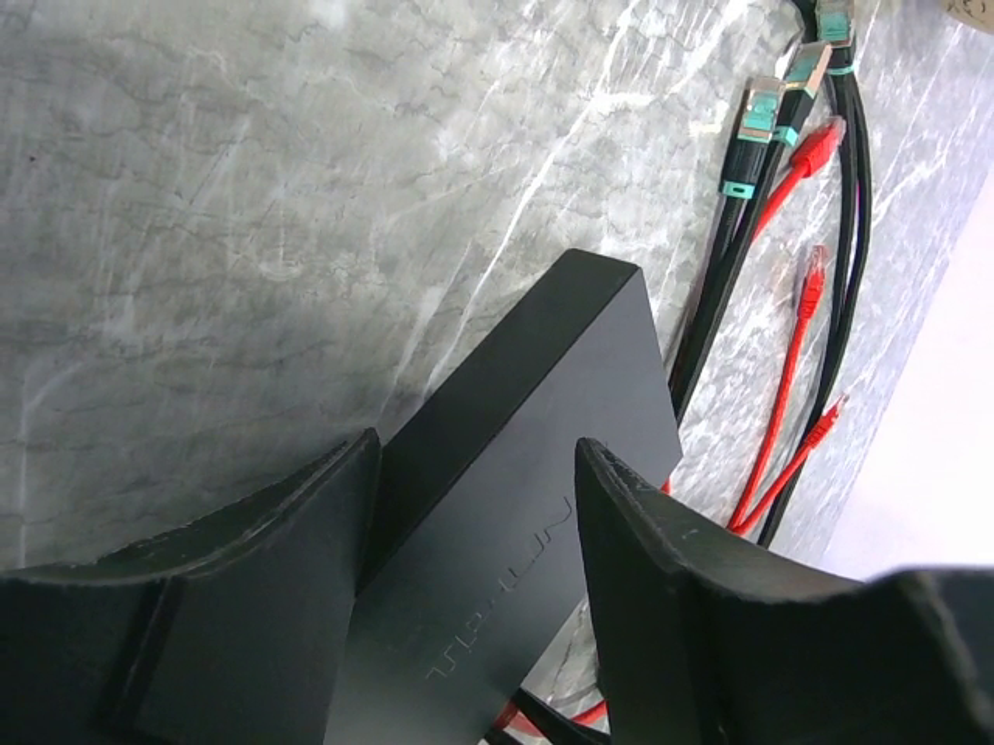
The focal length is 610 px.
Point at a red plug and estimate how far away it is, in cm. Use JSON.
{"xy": [813, 287], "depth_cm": 33.4}
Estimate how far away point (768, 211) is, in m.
0.260
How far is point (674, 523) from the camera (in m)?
0.091
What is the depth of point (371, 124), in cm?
12.4
